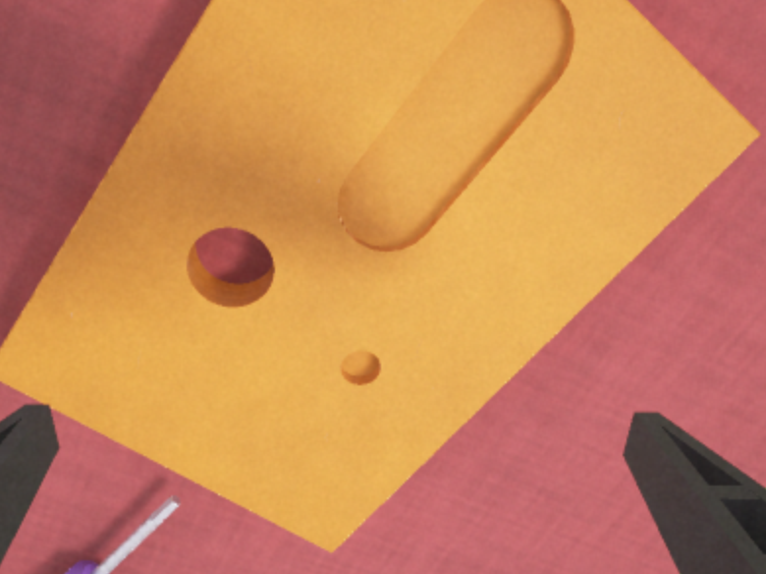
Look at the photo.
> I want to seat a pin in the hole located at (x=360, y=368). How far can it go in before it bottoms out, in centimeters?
Roughly 0.4 centimetres
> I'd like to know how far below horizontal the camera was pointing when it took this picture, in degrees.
Roughly 64°
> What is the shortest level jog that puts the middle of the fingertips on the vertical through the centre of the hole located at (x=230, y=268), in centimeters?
Roughly 2.5 centimetres
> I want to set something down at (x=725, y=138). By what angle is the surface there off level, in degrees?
Roughly 0°
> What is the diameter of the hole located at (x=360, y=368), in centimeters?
Roughly 1.1 centimetres
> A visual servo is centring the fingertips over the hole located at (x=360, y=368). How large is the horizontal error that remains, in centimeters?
Roughly 2.5 centimetres
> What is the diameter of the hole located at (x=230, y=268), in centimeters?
Roughly 2.1 centimetres
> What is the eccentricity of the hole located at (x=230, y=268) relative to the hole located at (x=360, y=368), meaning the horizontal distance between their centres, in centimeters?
Roughly 4.3 centimetres
